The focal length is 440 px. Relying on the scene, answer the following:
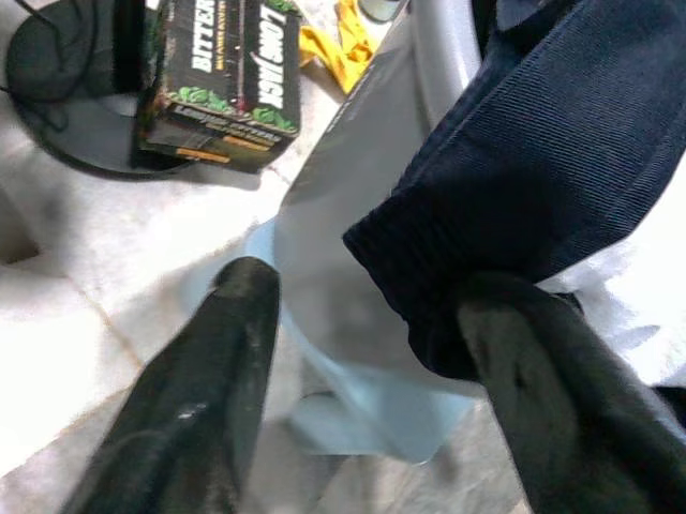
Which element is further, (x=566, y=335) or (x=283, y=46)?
(x=283, y=46)

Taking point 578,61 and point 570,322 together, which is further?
point 578,61

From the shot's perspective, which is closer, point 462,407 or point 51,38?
point 462,407

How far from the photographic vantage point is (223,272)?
0.088 m

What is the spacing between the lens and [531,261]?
0.098m

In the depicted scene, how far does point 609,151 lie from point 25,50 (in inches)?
28.99

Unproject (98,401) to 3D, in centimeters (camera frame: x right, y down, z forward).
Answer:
(-32.3, 18.5, 56.0)

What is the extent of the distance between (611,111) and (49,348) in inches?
25.53

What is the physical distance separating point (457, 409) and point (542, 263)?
42.7cm

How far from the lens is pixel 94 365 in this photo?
1.864 ft

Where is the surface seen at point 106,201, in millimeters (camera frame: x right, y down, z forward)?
(-341, -79, 613)

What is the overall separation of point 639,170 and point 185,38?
0.585 metres

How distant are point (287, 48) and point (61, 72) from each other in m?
0.310

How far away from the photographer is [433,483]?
29.90 inches

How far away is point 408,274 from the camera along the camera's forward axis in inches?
4.10

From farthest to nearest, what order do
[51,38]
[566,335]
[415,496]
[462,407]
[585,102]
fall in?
[415,496] > [51,38] > [462,407] > [585,102] > [566,335]

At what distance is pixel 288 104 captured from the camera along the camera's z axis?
2.044ft

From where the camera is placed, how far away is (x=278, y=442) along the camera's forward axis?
64.6 cm

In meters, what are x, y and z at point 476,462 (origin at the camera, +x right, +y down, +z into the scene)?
(0.239, 0.382, 0.813)

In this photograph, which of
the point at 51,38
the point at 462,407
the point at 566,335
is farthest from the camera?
the point at 51,38

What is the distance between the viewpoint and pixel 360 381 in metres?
0.427

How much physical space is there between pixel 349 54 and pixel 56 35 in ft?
1.622

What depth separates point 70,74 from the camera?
59.4 cm
